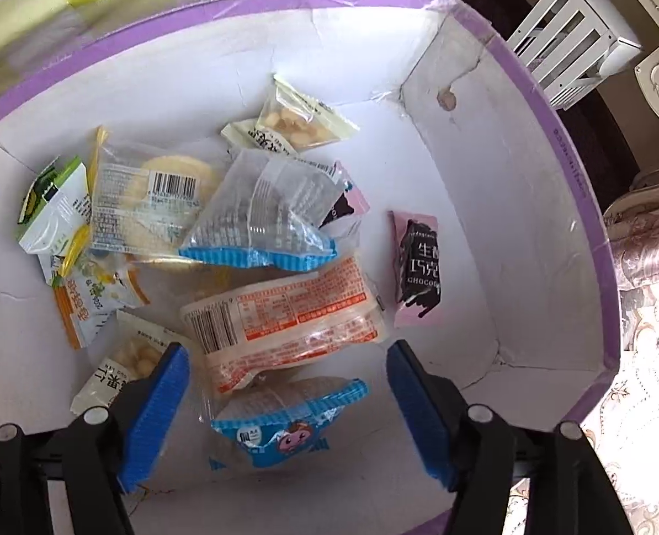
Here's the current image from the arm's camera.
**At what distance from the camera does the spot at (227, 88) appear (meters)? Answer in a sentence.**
The camera is separated from the spot at (227, 88) by 0.183 m.

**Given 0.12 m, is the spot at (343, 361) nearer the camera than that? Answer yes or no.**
no

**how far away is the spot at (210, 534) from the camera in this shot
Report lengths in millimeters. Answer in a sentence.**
The depth of the spot at (210, 534) is 126 mm.

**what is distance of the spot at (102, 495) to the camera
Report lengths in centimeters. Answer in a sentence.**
The depth of the spot at (102, 495) is 4.4 cm.

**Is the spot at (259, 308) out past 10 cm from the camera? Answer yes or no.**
yes

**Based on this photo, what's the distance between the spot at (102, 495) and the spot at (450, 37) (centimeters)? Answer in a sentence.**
The spot at (450, 37) lies at a distance from the spot at (102, 495) of about 26.1 cm.

